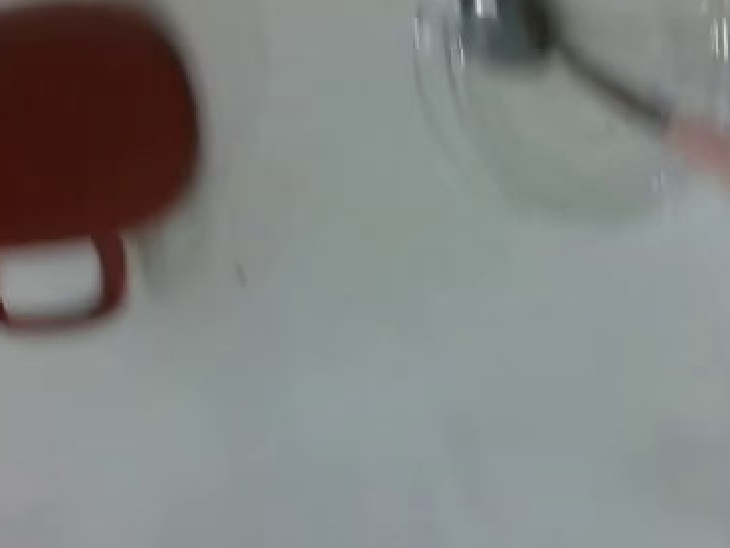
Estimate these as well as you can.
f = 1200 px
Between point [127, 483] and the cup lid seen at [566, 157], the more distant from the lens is point [127, 483].
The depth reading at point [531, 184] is 32.1 cm.
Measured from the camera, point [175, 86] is 41.5 cm away.
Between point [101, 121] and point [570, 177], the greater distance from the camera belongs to point [101, 121].
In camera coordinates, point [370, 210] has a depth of 37.3 cm.
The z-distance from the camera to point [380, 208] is 36.9 cm.
